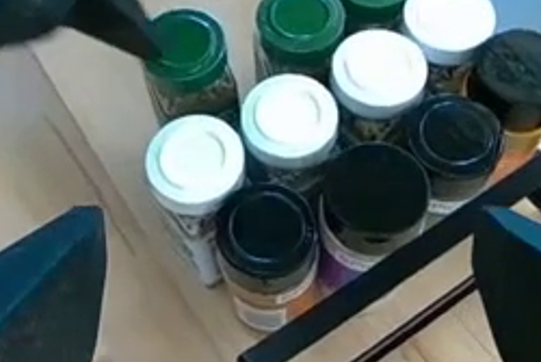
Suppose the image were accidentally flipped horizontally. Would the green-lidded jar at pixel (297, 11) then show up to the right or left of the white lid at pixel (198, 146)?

left

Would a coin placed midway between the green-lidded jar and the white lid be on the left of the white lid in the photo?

no

